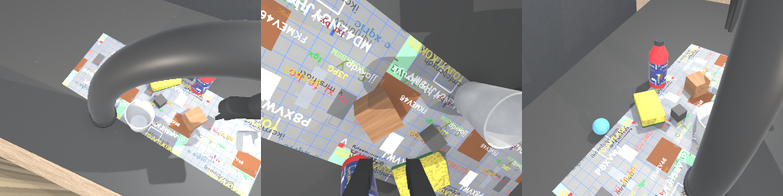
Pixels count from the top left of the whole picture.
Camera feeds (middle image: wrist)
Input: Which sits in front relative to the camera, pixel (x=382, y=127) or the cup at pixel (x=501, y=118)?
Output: pixel (x=382, y=127)
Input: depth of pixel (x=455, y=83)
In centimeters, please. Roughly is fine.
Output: 32 centimeters
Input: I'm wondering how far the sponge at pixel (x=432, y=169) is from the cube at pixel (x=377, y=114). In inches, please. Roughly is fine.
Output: 7 inches
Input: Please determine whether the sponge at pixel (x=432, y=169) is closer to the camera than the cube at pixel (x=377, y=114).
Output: nope
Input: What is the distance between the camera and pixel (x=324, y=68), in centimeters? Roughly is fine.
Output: 26 centimeters
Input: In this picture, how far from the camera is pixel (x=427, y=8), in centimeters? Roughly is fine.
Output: 27 centimeters
